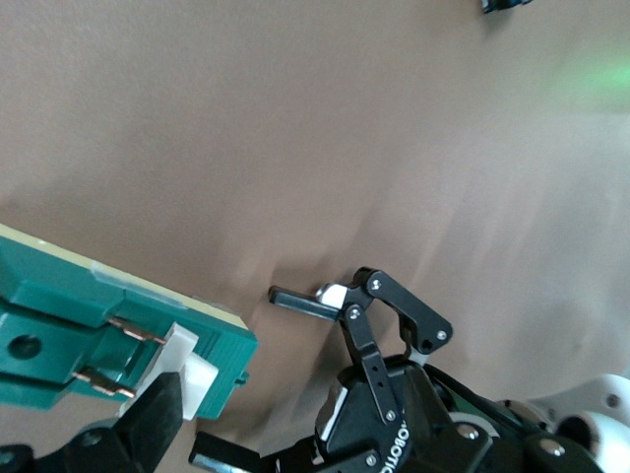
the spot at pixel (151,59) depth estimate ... 0.158 metres
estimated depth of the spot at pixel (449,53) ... 0.236 metres
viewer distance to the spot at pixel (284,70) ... 0.187 metres
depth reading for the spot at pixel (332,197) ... 0.217 metres
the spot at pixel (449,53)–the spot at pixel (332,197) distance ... 0.120 metres
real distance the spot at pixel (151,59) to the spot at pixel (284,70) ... 0.062 metres
